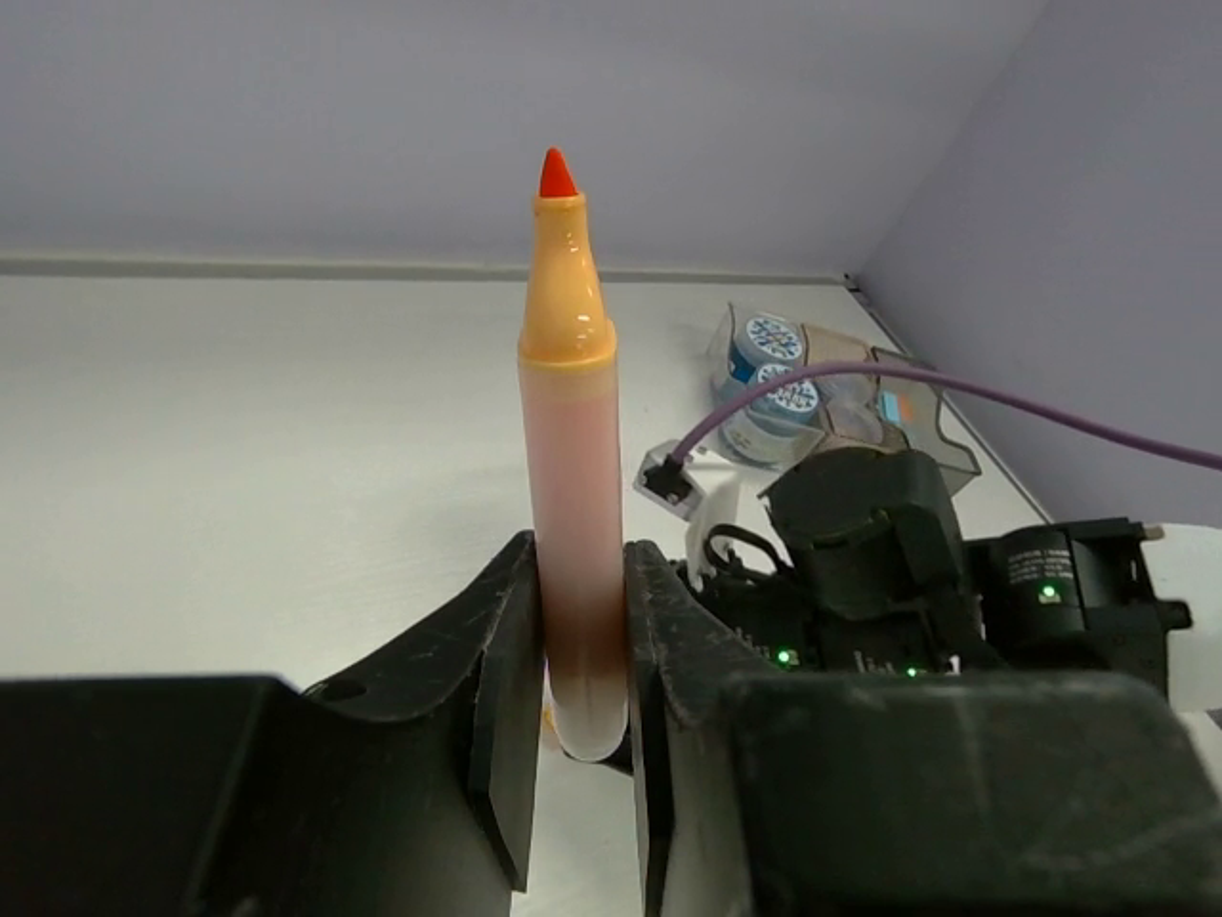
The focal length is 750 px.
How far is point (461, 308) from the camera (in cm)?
67.7
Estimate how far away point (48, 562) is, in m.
0.413
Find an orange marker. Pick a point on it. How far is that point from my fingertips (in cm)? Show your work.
Where the fingertips would meet: pixel (587, 551), depth ≈ 14.9 cm
Orange marker: pixel (573, 478), depth ≈ 10.8 cm
Ahead = object depth - fingertip depth = 10.8 - 14.9 = -4.1 cm
Right of the fingertips ≈ 0.0 cm
Down from the fingertips ≈ -1.5 cm
Straight-line distance = sqrt(ahead^2 + right^2 + down^2) = sqrt((-4.1)^2 + 0.0^2 + (-1.5)^2) = 4.4 cm
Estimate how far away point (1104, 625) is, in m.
0.289
